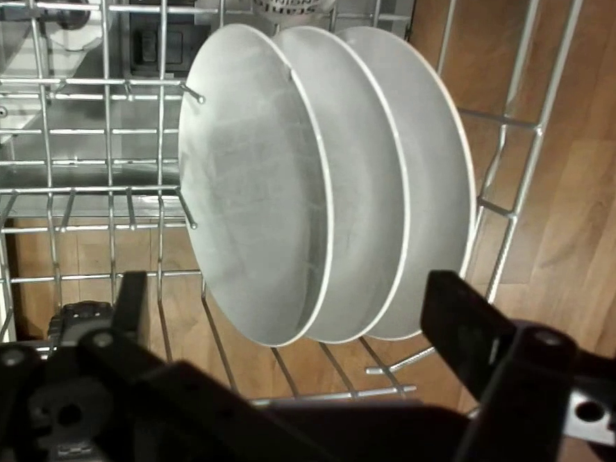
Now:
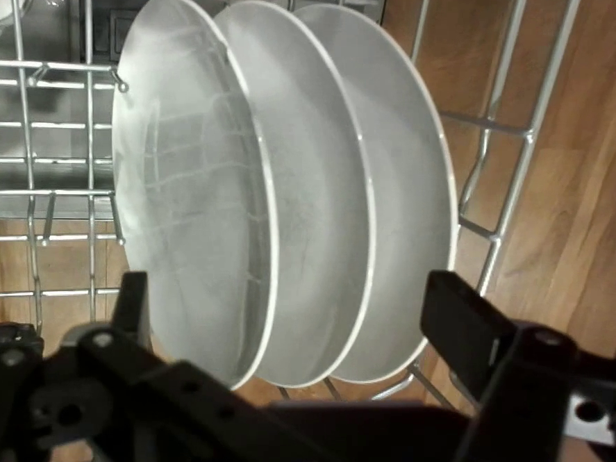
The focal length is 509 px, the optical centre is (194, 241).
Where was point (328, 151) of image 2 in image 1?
[370, 147]
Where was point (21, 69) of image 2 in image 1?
[107, 86]
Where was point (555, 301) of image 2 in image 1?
[592, 292]
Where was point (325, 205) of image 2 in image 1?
[368, 189]
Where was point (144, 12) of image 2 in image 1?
[214, 38]
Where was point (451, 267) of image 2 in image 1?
[470, 235]
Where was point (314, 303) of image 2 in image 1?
[359, 270]
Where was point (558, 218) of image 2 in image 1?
[593, 209]
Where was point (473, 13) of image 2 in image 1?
[502, 11]
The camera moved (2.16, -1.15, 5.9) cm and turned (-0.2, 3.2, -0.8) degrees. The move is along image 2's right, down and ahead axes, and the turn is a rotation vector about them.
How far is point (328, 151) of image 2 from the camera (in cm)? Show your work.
In image 1: (370, 147)
Lens distortion: small
Corrected for the turn = (370, 147) rotated by (0.2, -3.2, 0.8) degrees = (340, 149)
Shift in x = 340 - 328 = 12 px
Pixels from centre = 340 - 194 = 146 px
Depth = (focal length * move right - pixels from centre * move ahead) / shift = (509 * 2.16 - 146 * 5.9) / 12 = (1099.44 - 861.4) / 12 = 238.04 / 12 = 19.8 cm
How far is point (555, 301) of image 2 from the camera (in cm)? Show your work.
In image 1: (592, 292)
Lens distortion: small
Corrected for the turn = (592, 292) rotated by (0.2, -3.2, 0.8) degrees = (547, 293)
Shift in x = 547 - 555 = -8 px, too small to triangulate
Estimated depth: about 125.0 cm
